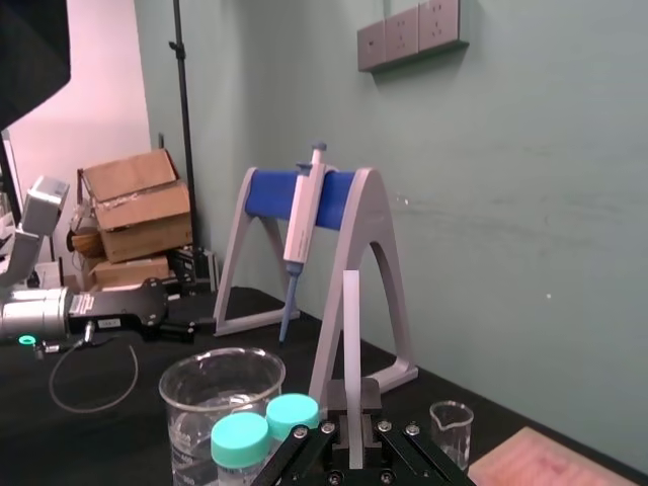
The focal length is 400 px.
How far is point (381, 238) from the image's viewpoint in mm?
448

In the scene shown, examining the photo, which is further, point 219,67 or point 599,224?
point 219,67

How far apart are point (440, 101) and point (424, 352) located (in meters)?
0.53

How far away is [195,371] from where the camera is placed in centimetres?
33.6

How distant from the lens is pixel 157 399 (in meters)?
0.48

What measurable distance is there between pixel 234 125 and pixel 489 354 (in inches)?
46.84

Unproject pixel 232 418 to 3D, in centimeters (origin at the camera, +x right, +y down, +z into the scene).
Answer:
(-5.9, 10.4, 24.4)

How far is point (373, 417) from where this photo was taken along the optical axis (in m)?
0.15

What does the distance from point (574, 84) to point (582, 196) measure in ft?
0.54

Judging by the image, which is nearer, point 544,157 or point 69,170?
point 544,157

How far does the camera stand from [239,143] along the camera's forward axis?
148.1 centimetres

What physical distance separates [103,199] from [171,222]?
0.29m

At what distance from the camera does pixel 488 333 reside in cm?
75.6

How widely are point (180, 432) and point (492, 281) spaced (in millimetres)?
617

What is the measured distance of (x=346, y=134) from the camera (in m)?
1.00

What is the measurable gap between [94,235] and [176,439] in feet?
6.46

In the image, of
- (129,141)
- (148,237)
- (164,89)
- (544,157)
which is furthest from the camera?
(129,141)

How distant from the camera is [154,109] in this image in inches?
91.73

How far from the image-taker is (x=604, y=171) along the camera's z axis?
1.858 feet

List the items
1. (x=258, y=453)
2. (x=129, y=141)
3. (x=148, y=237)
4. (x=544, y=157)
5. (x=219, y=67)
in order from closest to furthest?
(x=258, y=453)
(x=544, y=157)
(x=219, y=67)
(x=148, y=237)
(x=129, y=141)

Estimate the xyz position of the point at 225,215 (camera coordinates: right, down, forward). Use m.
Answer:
(-0.431, -0.144, 1.675)

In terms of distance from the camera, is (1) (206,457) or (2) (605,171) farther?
(2) (605,171)

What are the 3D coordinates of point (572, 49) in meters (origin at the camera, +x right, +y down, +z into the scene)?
(0.357, -0.293, 0.576)
